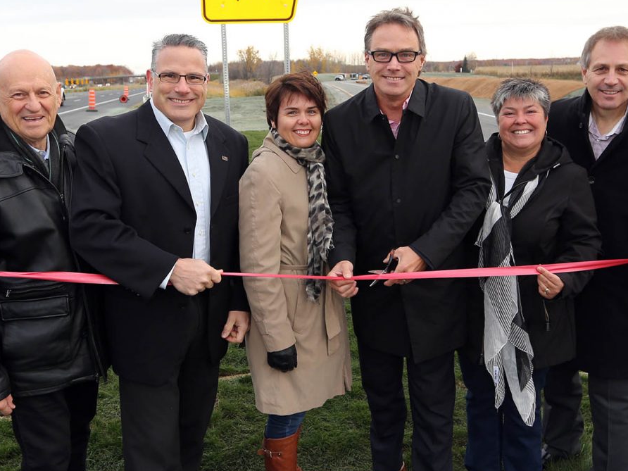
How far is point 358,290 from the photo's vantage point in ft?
11.2

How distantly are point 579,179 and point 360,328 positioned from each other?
1.24 meters

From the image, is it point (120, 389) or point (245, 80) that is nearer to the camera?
point (120, 389)

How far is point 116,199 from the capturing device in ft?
9.27

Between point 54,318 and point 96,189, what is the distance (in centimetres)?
54

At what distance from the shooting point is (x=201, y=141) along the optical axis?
3052 millimetres

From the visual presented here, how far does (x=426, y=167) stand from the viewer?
3.27 metres

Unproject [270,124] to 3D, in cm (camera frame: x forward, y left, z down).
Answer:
(339, 21, -53)

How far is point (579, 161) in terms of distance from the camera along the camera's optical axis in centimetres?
351

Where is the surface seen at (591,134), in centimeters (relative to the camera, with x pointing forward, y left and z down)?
(350, -137, -50)

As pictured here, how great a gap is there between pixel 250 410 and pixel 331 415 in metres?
0.53

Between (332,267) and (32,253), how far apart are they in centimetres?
129

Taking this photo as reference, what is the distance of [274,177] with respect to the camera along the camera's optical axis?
3.10 meters

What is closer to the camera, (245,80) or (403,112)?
(403,112)

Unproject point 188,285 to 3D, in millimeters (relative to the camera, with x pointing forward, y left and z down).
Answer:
(2800, 498, 198)

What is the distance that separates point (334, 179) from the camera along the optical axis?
338 cm

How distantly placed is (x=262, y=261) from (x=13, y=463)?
210 cm

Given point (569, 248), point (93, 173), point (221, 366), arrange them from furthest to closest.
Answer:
point (221, 366) > point (569, 248) > point (93, 173)

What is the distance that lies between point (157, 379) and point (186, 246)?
57cm

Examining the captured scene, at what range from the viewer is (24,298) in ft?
9.06

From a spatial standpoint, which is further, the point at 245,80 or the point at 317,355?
the point at 245,80

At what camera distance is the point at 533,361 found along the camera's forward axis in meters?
3.38

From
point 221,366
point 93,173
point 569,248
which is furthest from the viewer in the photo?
point 221,366
